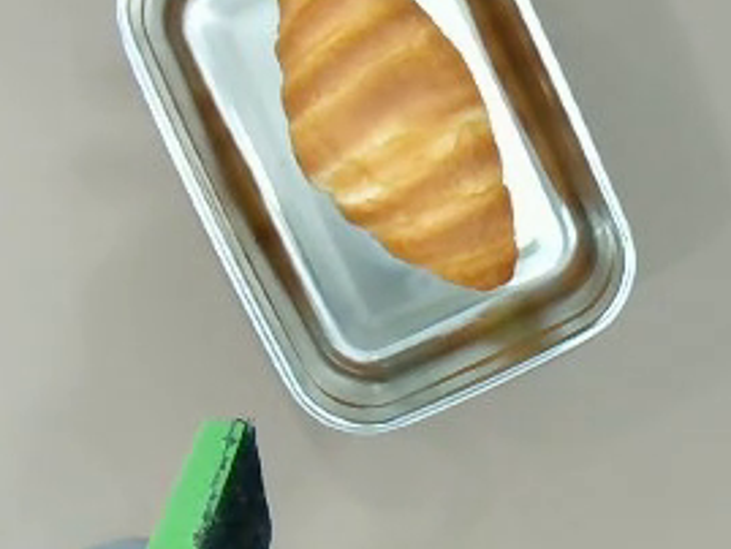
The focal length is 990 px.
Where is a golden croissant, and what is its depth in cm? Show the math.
Pixel: (384, 110)
Opposite edges: (293, 136), (474, 87)
Apparent span = √((474 - 293)² + (136 - 87)²) = 188 px
Actual span ≈ 6.5 cm
Depth = focal length × actual span / apparent span = 990 × 6.5 / 188 = 34.2 cm
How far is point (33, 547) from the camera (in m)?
0.371
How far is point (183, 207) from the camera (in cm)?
36.7
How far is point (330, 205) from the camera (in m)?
0.370
